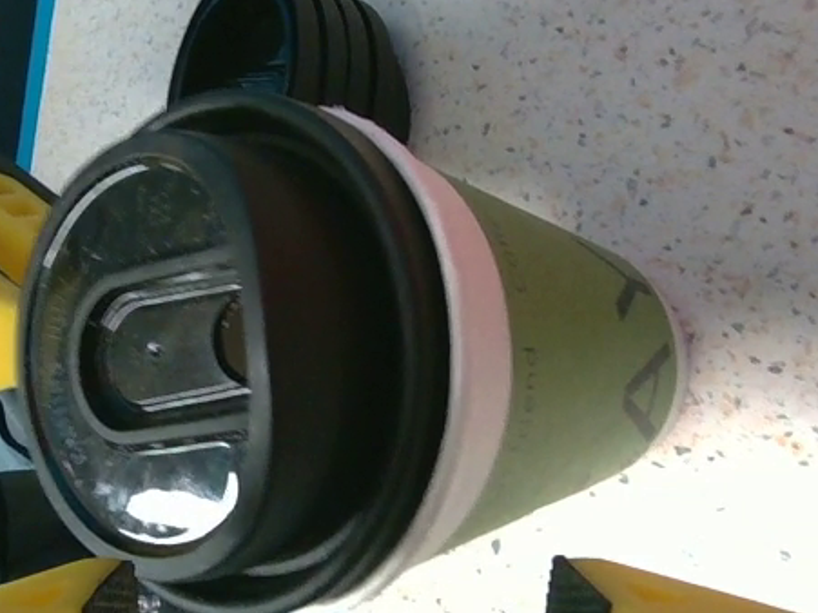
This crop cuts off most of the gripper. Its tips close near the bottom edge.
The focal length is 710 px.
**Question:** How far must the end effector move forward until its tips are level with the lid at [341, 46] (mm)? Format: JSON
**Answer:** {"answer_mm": 172}

